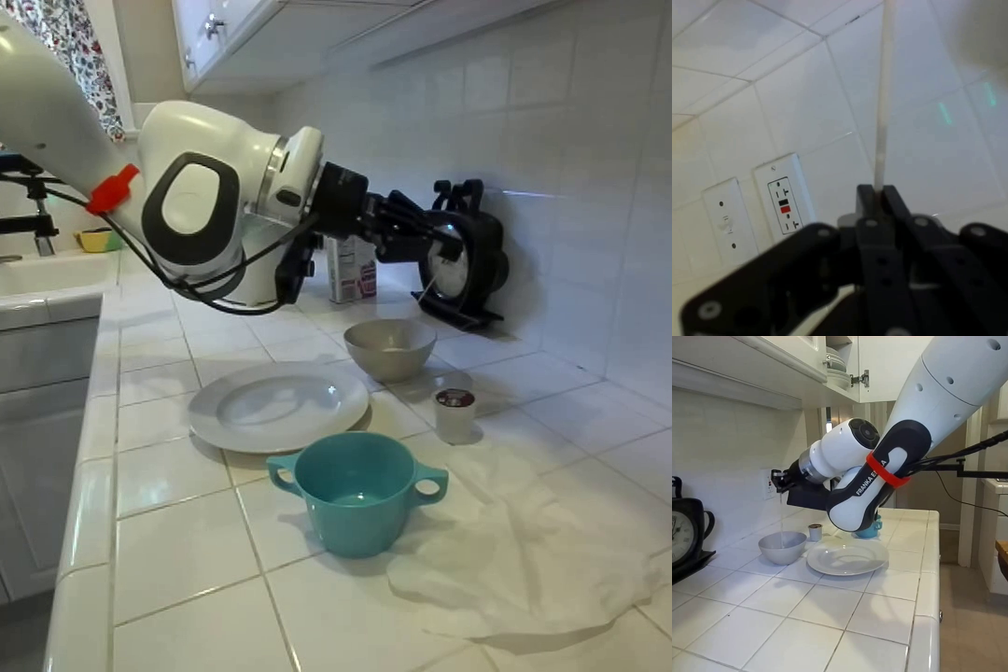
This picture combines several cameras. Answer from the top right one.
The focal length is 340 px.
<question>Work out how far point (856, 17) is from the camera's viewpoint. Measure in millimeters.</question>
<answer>About 366 mm from the camera.</answer>
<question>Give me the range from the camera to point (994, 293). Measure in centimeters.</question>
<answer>Looks like 8.6 cm.</answer>
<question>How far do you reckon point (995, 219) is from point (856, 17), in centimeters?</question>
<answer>Just about 24.5 cm.</answer>
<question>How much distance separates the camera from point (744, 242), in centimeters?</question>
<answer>I'd estimate 45.5 cm.</answer>
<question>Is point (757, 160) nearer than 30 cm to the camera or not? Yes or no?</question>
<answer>no</answer>
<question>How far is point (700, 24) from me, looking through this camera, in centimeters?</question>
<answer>I'd estimate 28.3 cm.</answer>
